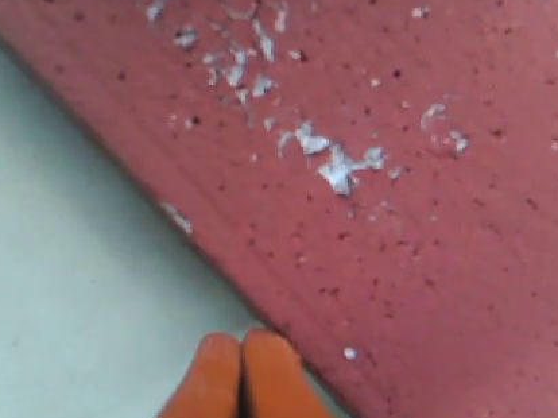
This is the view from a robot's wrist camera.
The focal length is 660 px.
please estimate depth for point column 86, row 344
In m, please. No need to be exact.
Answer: 0.16m
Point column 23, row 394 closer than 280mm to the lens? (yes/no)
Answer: yes
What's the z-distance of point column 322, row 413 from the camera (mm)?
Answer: 90mm
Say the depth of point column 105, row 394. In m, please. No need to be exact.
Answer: 0.16m
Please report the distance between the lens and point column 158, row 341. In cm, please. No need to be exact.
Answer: 17cm
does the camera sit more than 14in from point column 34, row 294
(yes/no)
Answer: no
